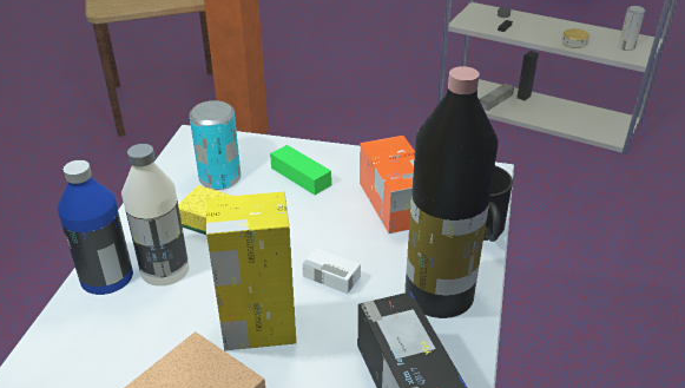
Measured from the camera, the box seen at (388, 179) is one hundred one centimetres away.
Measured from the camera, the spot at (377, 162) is one hundred five centimetres away.
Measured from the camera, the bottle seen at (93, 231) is eighty-eight centimetres away.
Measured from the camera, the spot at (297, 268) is ninety-eight centimetres away.
